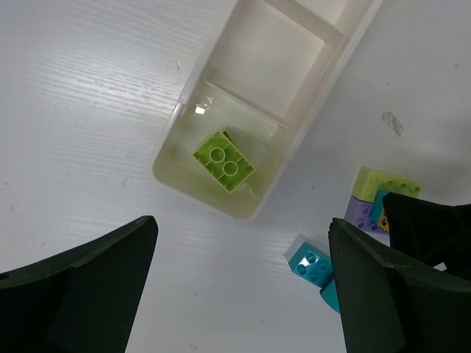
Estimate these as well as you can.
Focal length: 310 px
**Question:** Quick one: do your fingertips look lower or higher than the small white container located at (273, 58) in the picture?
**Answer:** Lower

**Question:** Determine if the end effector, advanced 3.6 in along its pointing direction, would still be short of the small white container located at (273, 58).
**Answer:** Yep

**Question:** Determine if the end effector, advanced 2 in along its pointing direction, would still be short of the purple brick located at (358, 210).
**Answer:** Yep

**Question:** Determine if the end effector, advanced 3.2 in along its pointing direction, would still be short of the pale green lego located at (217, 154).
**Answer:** Yep

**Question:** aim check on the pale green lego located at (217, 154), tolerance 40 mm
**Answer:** Nope

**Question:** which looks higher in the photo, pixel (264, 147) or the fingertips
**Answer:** Pixel (264, 147)

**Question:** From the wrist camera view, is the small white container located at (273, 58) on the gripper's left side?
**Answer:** Nope

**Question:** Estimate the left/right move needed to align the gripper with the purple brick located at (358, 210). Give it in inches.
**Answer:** 4.7 in right

